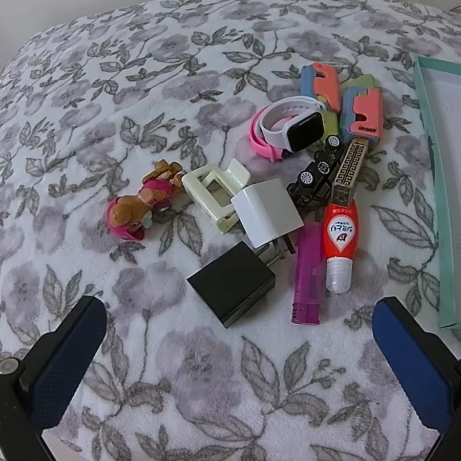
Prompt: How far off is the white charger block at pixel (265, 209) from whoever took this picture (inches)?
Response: It's roughly 8.6 in from the lens.

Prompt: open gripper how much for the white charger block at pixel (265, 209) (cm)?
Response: The white charger block at pixel (265, 209): about 4.1 cm.

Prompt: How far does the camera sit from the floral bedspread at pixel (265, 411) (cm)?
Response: Roughly 18.8 cm.

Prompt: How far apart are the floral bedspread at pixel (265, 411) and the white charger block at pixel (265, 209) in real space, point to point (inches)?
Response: Close to 5.7 in.

